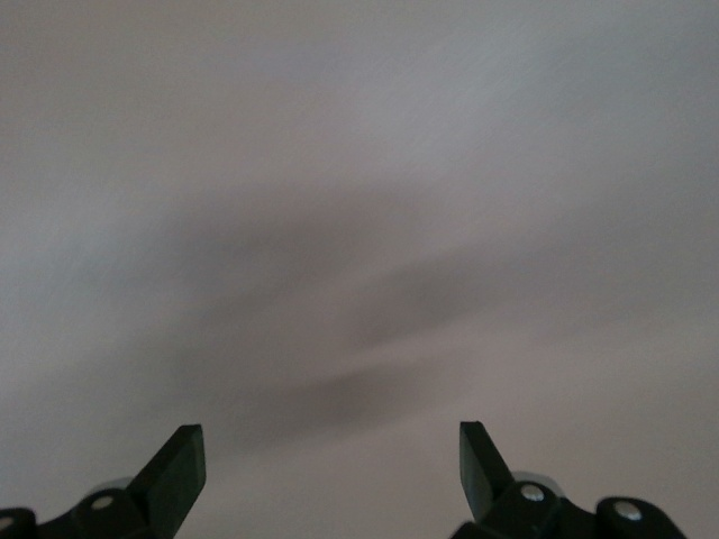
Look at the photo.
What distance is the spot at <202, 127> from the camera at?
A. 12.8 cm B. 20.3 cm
B
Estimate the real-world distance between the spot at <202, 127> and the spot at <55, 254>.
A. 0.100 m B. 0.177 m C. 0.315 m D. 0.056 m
A
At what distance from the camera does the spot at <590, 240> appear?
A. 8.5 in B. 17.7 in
A
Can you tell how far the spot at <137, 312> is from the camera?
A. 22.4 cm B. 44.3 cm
A
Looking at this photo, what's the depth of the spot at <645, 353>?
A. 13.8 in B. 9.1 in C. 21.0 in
B
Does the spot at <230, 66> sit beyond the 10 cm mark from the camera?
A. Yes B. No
A
